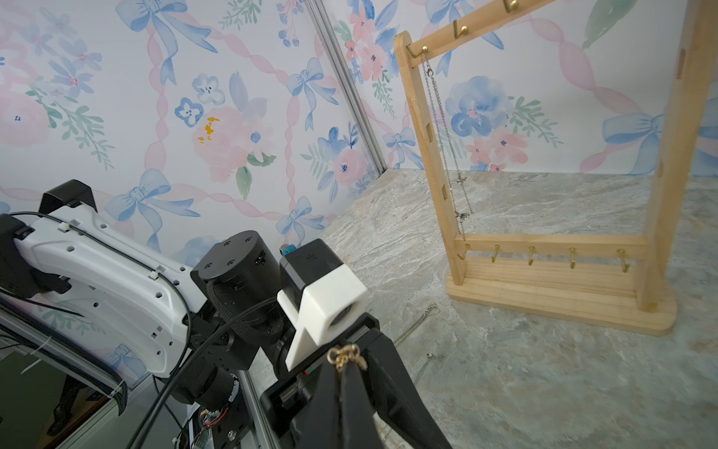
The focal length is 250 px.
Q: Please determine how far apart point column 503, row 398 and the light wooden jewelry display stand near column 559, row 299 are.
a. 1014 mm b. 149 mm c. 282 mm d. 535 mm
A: b
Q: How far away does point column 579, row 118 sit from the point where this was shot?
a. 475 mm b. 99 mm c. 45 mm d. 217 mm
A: a
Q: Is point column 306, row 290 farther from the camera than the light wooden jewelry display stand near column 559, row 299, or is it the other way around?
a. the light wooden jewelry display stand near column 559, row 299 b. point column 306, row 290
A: a
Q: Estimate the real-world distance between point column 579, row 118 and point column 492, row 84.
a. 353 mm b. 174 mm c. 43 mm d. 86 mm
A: b
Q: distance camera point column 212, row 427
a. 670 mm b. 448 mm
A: b
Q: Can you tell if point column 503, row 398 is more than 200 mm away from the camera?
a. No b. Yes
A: b
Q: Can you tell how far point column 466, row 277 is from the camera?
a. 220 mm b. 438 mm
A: b
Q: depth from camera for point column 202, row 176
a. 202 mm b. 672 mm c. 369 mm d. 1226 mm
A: b
